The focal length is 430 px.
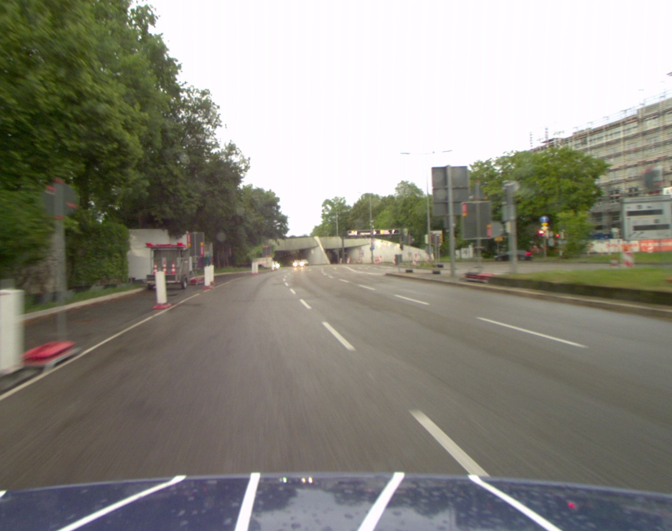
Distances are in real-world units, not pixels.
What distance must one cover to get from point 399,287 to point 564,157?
45.4m

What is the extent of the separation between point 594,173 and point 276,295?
50983 mm

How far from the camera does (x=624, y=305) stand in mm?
12213

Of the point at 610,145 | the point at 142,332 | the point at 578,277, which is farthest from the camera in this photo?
the point at 610,145

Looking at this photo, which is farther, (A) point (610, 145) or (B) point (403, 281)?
(A) point (610, 145)

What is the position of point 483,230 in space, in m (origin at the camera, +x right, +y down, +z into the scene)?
(6.03, -1.53, 19.93)

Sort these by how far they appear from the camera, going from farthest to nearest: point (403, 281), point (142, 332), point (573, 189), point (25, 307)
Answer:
point (573, 189)
point (403, 281)
point (25, 307)
point (142, 332)

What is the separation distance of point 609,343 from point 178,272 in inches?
832

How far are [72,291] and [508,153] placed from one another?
200 feet

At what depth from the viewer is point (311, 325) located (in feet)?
36.2

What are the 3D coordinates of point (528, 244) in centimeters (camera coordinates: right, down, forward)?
(2395, -285, 6126)

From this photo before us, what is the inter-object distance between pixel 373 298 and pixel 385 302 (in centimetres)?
144

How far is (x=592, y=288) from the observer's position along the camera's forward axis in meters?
13.7

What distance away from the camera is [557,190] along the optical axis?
183 ft

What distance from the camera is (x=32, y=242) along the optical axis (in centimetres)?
1053

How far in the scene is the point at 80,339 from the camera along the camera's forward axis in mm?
8706

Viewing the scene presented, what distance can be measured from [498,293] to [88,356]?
1417 cm

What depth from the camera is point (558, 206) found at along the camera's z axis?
2258 inches

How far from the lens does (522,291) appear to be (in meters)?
16.3

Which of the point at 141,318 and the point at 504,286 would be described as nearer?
the point at 141,318

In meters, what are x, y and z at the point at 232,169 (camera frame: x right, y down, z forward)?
(-9.73, -8.81, 37.70)

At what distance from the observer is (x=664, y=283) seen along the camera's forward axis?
1447 cm

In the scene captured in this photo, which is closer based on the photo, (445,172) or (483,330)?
(483,330)
